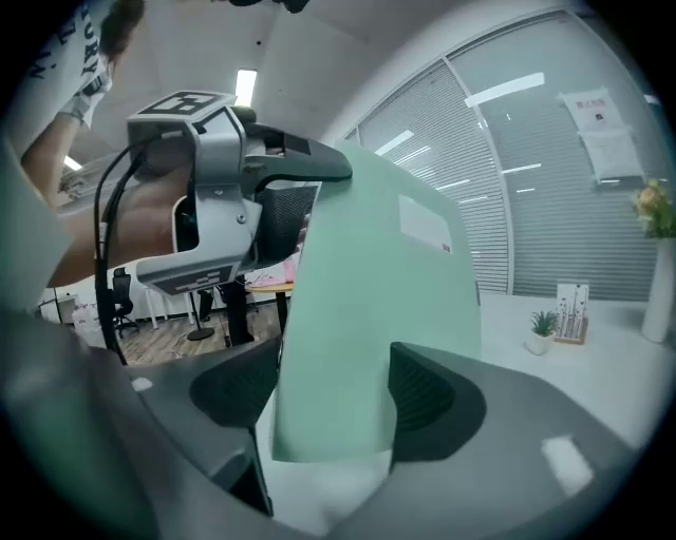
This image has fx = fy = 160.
The spot at 204,262 is it farther from camera than the spot at 470,243?
A) Yes
B) No
B
How much farther away does the spot at 408,147 sit than the spot at 200,175?
A) 67.4 in
B) 35.4 in
C) 18.6 in
B
How far does the spot at 216,268 lie from the point of view of this shot?
A) 1.5 in
B) 0.8 in
C) 6.0 in
D) 3.0 in
D
How far into the scene is the spot at 340,134, counting from the camera?
A) 196.6 in
B) 63.6 in
C) 36.2 in
D) 111.8 in
B
